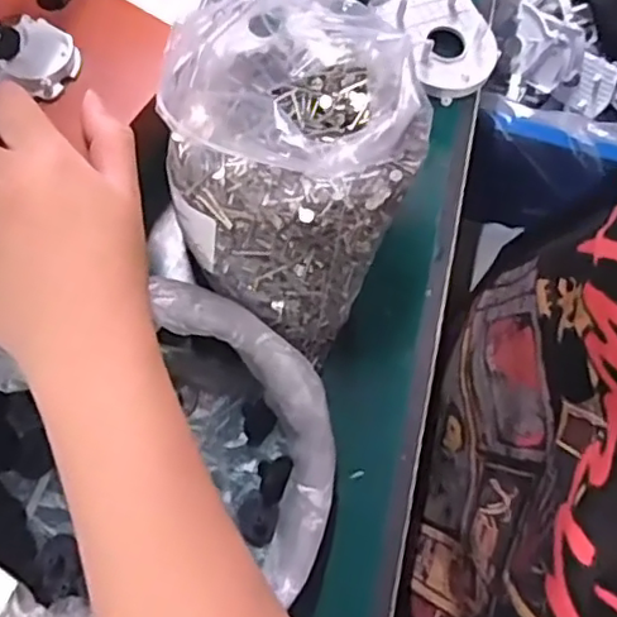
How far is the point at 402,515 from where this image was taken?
0.361 metres

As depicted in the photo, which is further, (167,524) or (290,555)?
(290,555)

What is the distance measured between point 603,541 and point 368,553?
0.461 feet

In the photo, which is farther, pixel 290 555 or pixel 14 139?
pixel 290 555

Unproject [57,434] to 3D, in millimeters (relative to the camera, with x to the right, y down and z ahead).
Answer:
(-93, 43, 275)

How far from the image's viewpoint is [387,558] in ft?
1.164

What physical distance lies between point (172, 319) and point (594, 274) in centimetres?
17.2

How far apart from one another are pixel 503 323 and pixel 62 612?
21.3 cm

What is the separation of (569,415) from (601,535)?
0.061m

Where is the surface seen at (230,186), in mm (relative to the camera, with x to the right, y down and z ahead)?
(-32, -51, 282)

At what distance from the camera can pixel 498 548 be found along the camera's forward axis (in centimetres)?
31.2

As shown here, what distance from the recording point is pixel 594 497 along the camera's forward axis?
0.236m

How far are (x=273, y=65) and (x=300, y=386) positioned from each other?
0.147 meters

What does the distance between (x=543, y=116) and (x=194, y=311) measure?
16.22 inches

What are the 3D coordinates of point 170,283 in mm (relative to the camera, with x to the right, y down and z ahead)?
(-63, -14, 325)

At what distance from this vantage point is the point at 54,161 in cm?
27.1

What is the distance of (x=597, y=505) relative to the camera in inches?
9.25

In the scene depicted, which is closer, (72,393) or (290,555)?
(72,393)

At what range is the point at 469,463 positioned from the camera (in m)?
0.377

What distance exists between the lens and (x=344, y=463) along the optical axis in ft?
1.185

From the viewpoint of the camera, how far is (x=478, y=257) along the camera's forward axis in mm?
637
